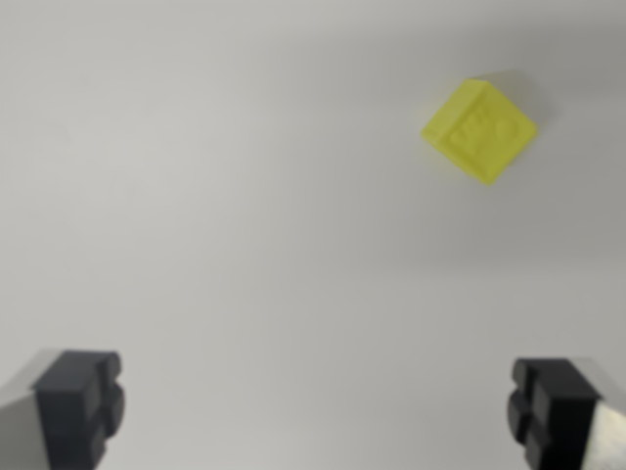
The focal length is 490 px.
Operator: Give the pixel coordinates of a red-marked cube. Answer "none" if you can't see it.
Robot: none
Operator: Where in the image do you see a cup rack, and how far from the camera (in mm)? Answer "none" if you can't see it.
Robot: none
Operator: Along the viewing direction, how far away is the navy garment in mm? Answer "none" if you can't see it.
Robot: none
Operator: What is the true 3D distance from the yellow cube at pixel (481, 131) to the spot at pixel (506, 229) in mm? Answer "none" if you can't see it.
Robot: 116
